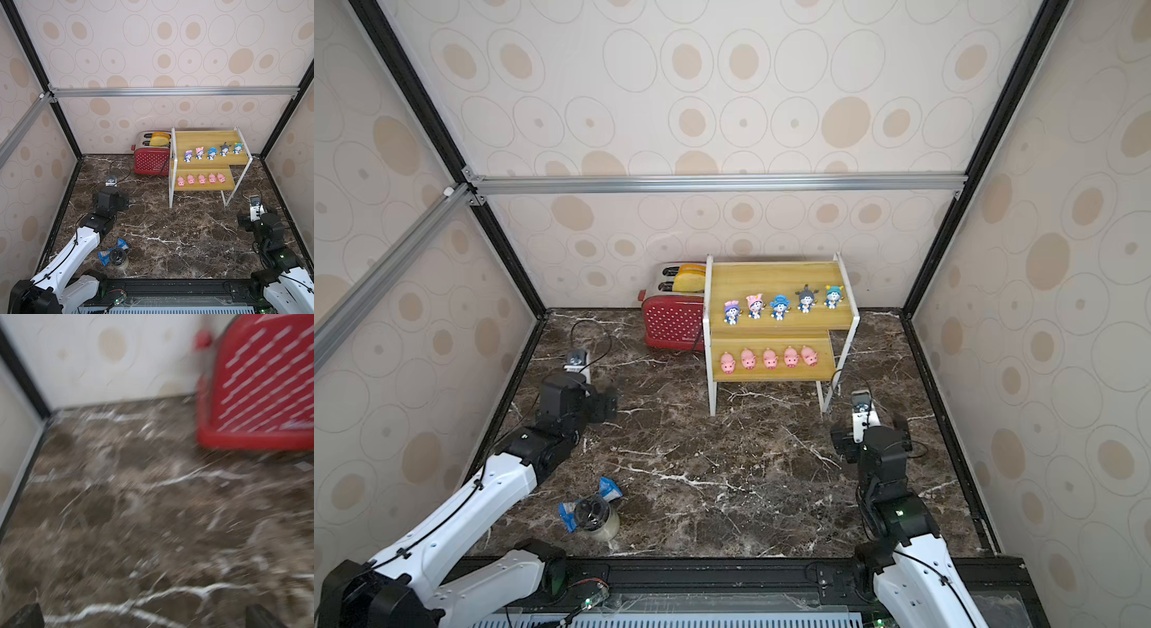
From the end effector fingertips to the toaster at (300, 370) it is 0.30 m.
